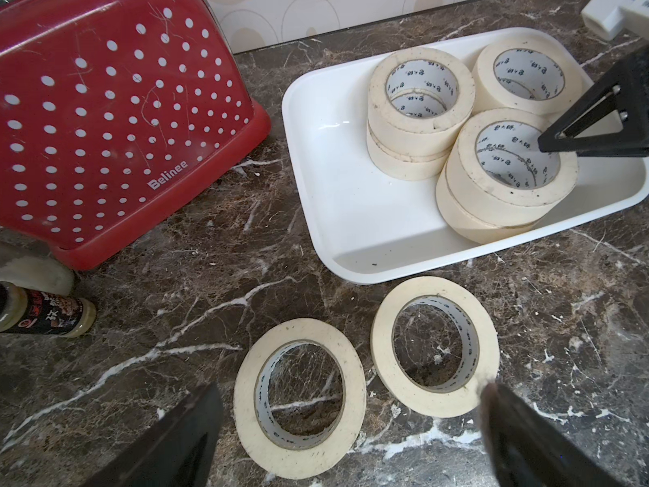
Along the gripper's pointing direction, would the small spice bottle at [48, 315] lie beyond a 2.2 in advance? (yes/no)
yes
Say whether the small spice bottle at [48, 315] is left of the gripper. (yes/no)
yes
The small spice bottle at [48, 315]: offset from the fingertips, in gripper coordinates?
left: 11.0 in; down: 3.2 in; forward: 5.2 in
